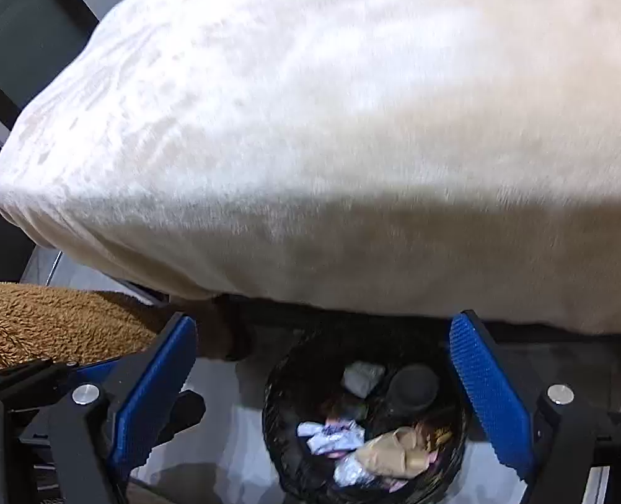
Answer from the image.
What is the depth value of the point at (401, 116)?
Looks like 0.150m.

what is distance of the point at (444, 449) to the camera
Approximately 0.410m.

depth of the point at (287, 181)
That's 0.171m.

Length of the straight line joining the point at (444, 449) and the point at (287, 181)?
About 0.409m, straight-line.

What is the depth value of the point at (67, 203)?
0.252m or so.

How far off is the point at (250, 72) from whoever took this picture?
0.200m from the camera.

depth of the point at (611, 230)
Around 0.124m.

